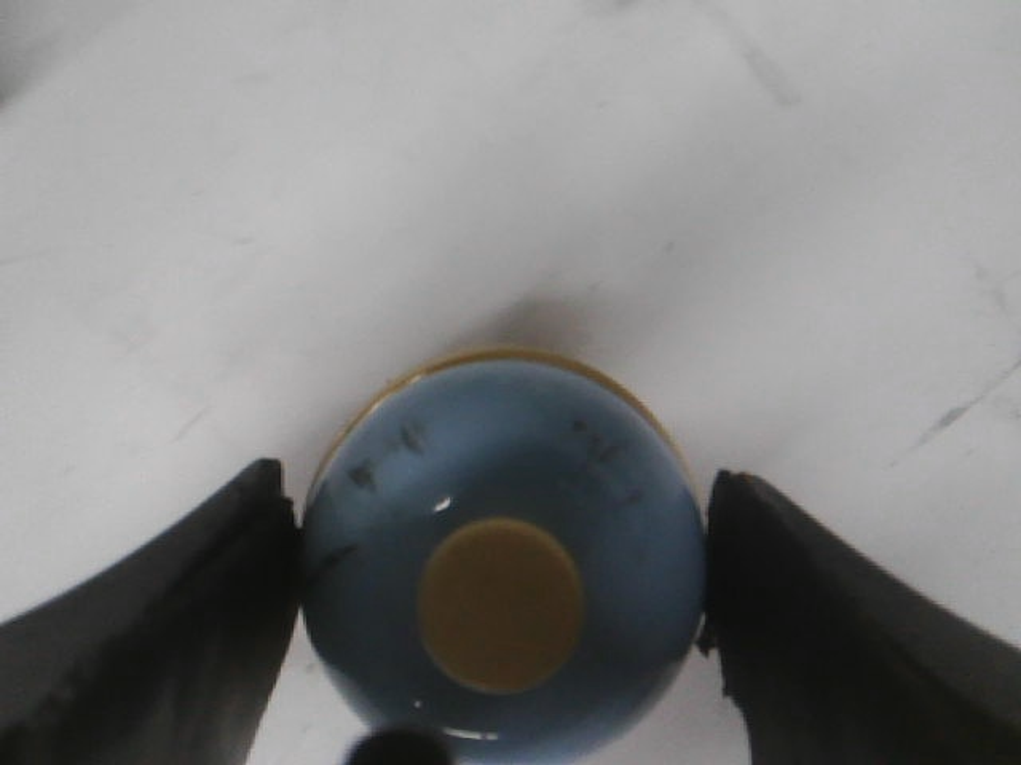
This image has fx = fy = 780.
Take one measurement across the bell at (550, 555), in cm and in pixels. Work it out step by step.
Actual span ≈ 5.5 cm
Opposite edges: (302, 555), (702, 555)
Span in pixels = 702 - 302 = 400 px
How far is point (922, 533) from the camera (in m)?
0.172
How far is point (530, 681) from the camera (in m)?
0.095
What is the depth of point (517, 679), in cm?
9.5
